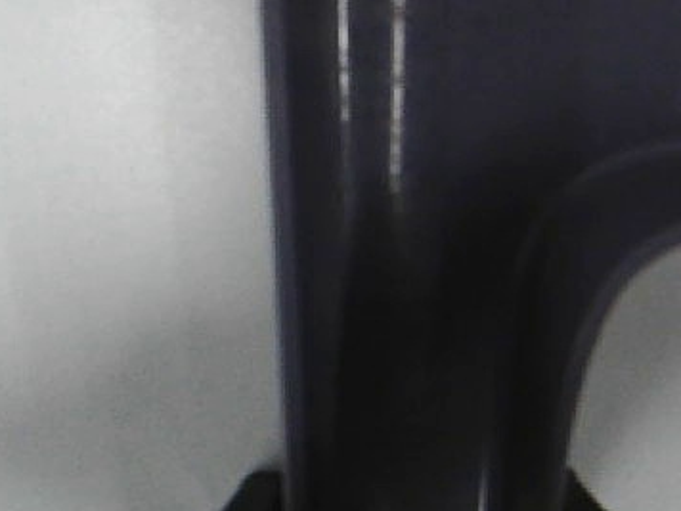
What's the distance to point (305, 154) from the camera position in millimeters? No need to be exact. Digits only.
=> 112
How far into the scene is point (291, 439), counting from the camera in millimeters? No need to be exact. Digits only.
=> 120
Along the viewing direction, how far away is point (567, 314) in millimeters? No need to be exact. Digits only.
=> 120
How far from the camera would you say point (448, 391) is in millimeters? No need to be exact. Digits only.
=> 122
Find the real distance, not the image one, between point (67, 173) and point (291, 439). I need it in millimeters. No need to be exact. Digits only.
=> 43
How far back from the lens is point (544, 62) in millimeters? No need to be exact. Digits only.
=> 112
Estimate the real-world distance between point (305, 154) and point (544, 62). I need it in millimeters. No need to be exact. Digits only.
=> 30
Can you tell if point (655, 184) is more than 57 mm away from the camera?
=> Yes.
